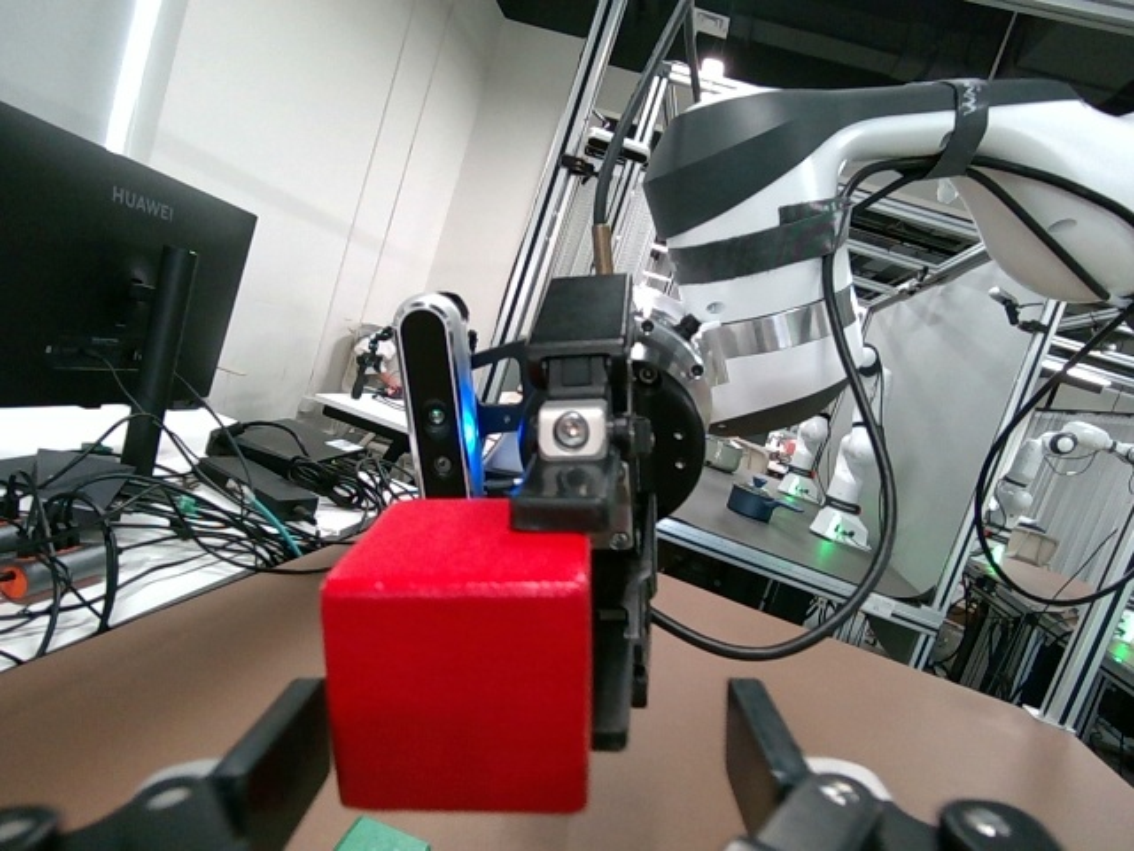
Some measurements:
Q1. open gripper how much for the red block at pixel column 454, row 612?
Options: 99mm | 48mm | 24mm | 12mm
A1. 48mm

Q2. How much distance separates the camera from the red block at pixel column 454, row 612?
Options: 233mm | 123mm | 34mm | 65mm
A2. 123mm

